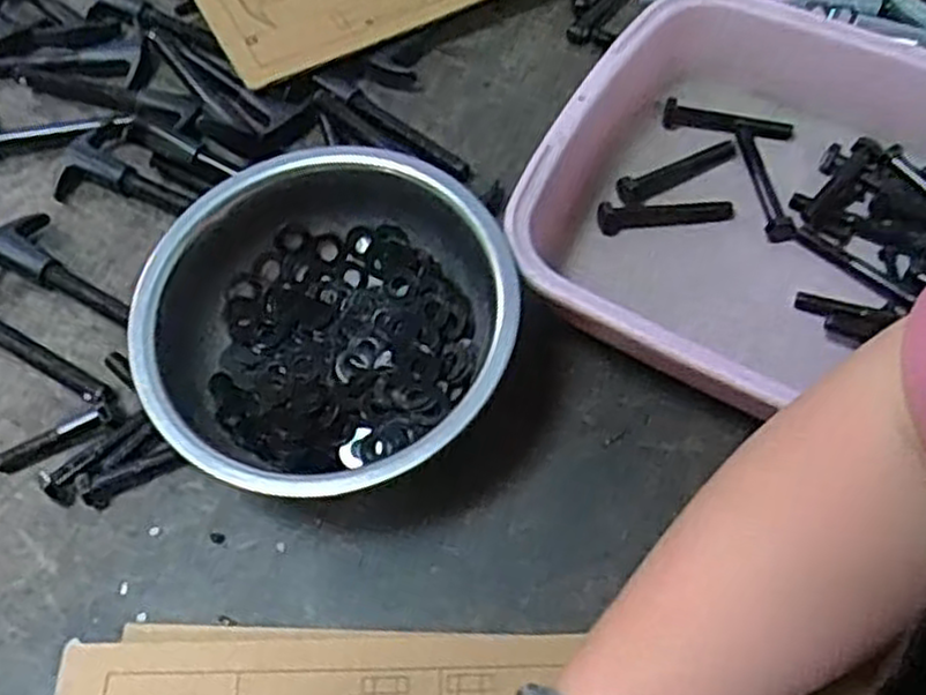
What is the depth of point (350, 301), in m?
0.38
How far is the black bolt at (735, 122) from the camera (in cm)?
51.0
